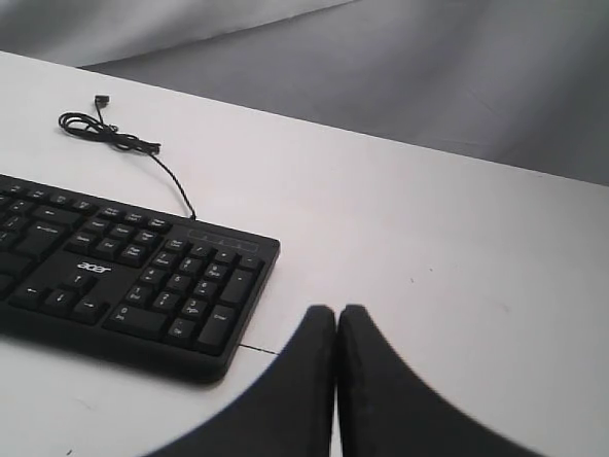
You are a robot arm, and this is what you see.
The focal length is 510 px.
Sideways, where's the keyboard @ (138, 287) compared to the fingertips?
left 126 mm
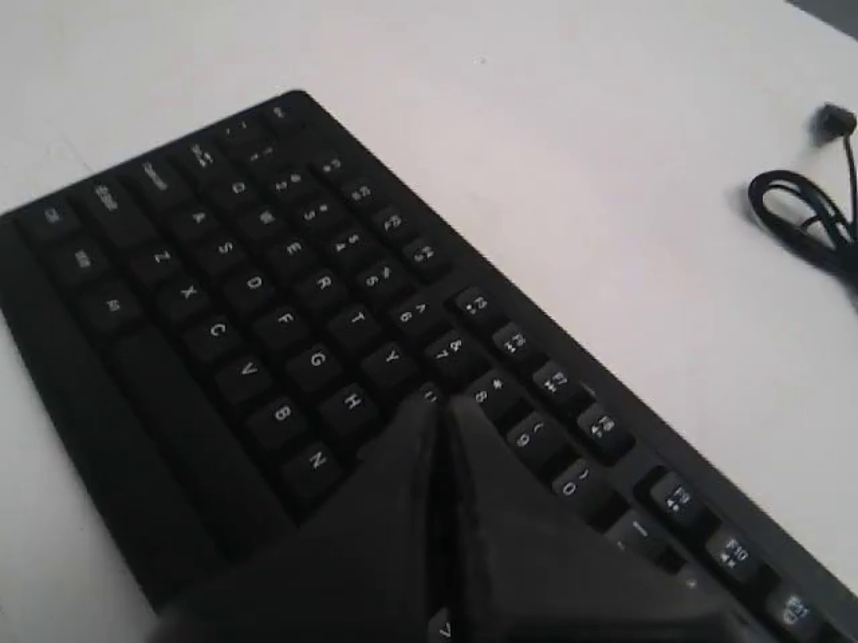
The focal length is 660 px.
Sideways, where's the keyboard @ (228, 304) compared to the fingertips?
left 68 mm
